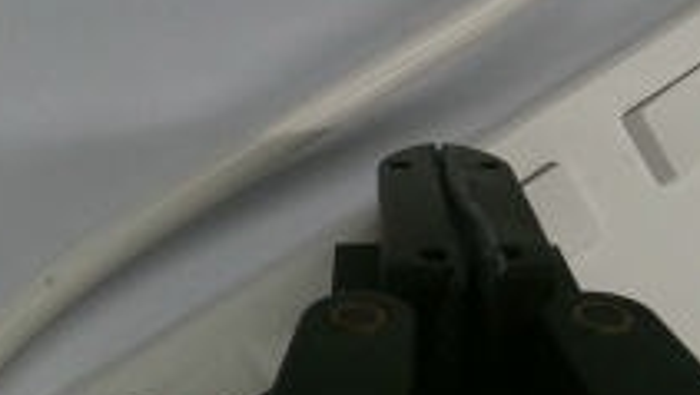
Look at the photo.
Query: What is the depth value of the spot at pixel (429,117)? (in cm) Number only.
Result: 13.9
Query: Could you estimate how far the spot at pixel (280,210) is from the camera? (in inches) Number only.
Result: 5.2
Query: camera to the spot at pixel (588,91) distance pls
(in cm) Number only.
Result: 12.0
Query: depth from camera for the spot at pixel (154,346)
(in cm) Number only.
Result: 10.3
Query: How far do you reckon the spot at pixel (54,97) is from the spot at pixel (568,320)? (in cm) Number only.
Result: 9.4
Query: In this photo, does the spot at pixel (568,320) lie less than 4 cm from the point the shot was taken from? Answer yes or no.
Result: no
